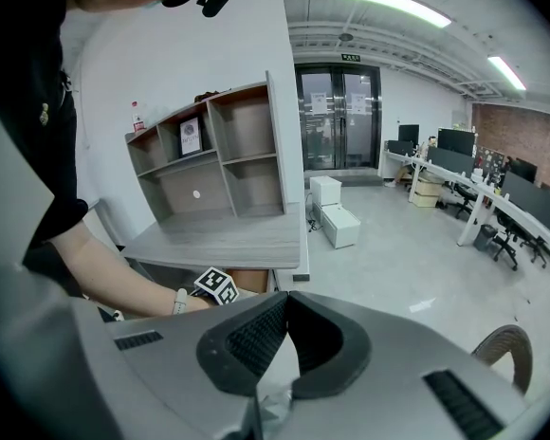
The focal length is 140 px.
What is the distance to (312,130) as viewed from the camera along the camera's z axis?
282.8 cm

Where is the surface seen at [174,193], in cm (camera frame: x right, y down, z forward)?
(-69.3, -18.0, 87.6)

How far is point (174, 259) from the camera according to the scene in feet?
1.70

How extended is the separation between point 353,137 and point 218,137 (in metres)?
3.35

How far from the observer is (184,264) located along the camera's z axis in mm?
489

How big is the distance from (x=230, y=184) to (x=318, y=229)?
4.354 ft

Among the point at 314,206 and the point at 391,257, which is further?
the point at 314,206

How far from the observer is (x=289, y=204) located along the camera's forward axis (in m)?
0.78

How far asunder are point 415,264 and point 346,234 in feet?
2.58

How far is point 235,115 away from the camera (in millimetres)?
598

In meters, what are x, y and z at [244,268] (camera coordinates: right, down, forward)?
(-0.100, 0.155, 0.440)

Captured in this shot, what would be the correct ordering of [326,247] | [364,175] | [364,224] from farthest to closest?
[364,175], [364,224], [326,247]

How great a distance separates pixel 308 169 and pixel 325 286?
286.7 centimetres

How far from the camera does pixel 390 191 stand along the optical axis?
2459mm

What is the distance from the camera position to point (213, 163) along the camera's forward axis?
0.74m

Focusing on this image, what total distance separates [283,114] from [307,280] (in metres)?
1.17

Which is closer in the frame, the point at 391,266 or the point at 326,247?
the point at 391,266

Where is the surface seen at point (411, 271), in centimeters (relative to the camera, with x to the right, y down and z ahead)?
(124.7, 47.7, 94.8)

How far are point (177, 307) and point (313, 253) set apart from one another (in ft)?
4.31

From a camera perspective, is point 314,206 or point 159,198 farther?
point 314,206

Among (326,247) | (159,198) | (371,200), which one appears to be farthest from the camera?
(371,200)

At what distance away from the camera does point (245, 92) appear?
1.547 feet

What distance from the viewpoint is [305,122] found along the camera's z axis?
276.5 cm
